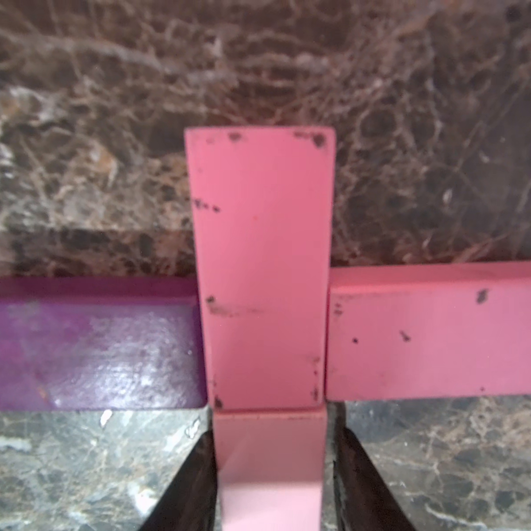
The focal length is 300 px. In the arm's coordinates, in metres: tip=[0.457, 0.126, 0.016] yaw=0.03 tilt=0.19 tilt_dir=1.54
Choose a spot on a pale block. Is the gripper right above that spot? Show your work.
Pale block: pixel (269, 483)
Where the gripper would land: (276, 442)
Error right in the picture ≈ -0.002 m
Error up in the picture ≈ 0.000 m
Picture right, in the arm's axes = (cos(yaw), sin(yaw)) = (cos(0.03), sin(0.03)) = (1.000, 0.030)
Picture up, in the arm's axes = (-sin(yaw), cos(yaw)) = (-0.030, 1.000)
Move = error right × picture right + error up × picture up = -0.002 × (1.000, 0.030) + 0.000 × (-0.030, 1.000) = (-0.002, 0.000) m
Goal = tip + move = (0.457, 0.126) + (-0.002, 0.000) = (0.455, 0.126) m
Distance to move = √((-0.002)² + 0.000²) = 0.002 m
Lined up (within 0.02 m)? 0.002 < 0.02, so yes
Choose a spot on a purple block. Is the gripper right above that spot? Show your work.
Purple block: pixel (73, 345)
Where the gripper would land: (276, 442)
Error right in the picture ≈ -0.048 m
Error up in the picture ≈ 0.040 m
Picture right, in the arm's axes = (cos(yaw), sin(yaw)) = (cos(0.03), sin(0.03)) = (1.000, 0.030)
Picture up, in the arm's axes = (-sin(yaw), cos(yaw)) = (-0.030, 1.000)
Move = error right × picture right + error up × picture up = -0.048 × (1.000, 0.030) + 0.040 × (-0.030, 1.000) = (-0.049, 0.039) m
Goal = tip + move = (0.457, 0.126) + (-0.049, 0.039) = (0.408, 0.165) m
Distance to move = √((-0.049)² + 0.039²) = 0.063 m
Lined up (within 0.02 m)? 0.063 ≥ 0.02, so no
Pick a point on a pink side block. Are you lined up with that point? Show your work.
Pink side block: pixel (455, 331)
Where the gripper would land: (276, 442)
Error right in the picture ≈ 0.041 m
Error up in the picture ≈ 0.044 m
Picture right, in the arm's axes = (cos(yaw), sin(yaw)) = (cos(0.03), sin(0.03)) = (1.000, 0.030)
Picture up, in the arm's axes = (-sin(yaw), cos(yaw)) = (-0.030, 1.000)
Move = error right × picture right + error up × picture up = 0.041 × (1.000, 0.030) + 0.044 × (-0.030, 1.000) = (0.040, 0.045) m
Goal = tip + move = (0.457, 0.126) + (0.040, 0.045) = (0.497, 0.171) m
Distance to move = √(0.040² + 0.045²) = 0.060 m
Lined up (within 0.02 m)? 0.060 ≥ 0.02, so no
